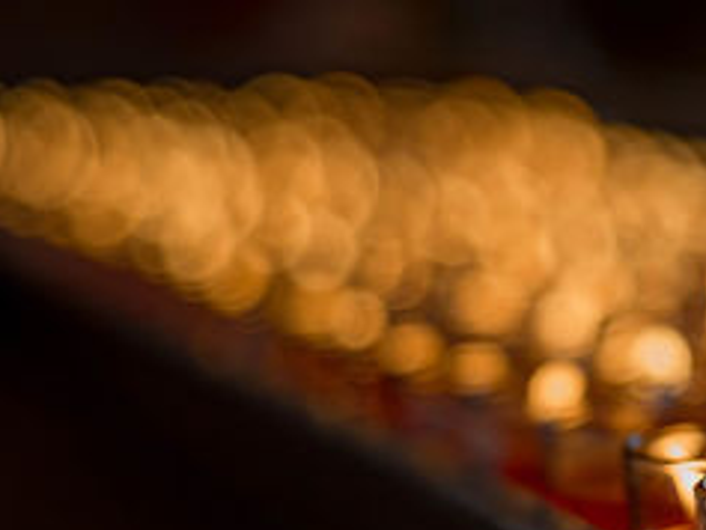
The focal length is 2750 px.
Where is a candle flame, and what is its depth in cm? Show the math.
Position in the image: (683, 463)
Endpoints: (677, 427), (692, 519)
Apparent span = √((692 − 677)² + (519 − 427)²) = 93 px
True span ≈ 2.3 cm
Depth = focal length × true span / apparent span = 2750 × 2.3 / 93 = 68.0 cm
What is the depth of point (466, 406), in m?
0.81
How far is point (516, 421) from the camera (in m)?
0.79
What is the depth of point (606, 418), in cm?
72.0
